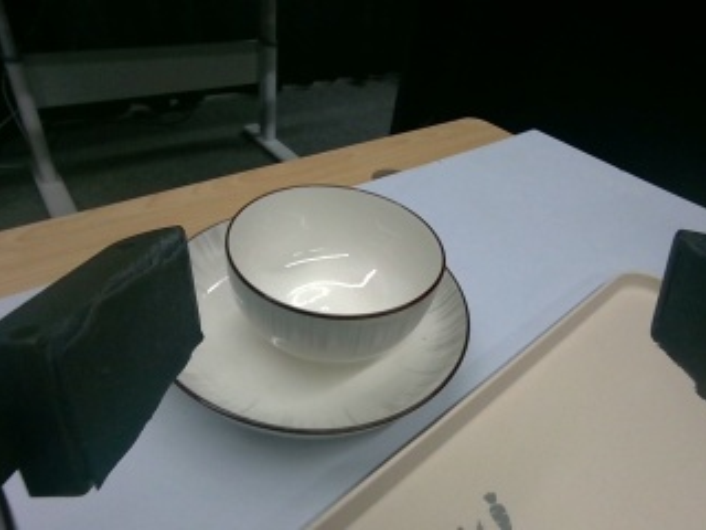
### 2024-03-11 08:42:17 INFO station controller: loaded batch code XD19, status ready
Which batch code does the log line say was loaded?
The batch code loaded was XD19.

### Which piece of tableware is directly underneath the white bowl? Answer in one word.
Plate

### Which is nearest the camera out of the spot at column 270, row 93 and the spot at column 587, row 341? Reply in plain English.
Of the spot at column 270, row 93 and the spot at column 587, row 341, nearest the camera position is the spot at column 587, row 341.

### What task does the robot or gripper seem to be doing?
It seems to be handling tableware, with its open jaws around a bowl that sits on a plate.

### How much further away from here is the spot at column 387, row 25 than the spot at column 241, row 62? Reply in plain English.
Measured from the camera, the spot at column 387, row 25 sits behind the spot at column 241, row 62 by 77.2 cm.

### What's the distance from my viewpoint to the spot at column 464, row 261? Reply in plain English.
From where the picture was taken, the spot at column 464, row 261 is about 37.8 cm away.

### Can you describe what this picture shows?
A white bowl with a dark rim rests on a matching plate on a table, beside a beige tray, with dark gripper fingers at both sides.

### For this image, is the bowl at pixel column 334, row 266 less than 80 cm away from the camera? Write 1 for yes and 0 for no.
1

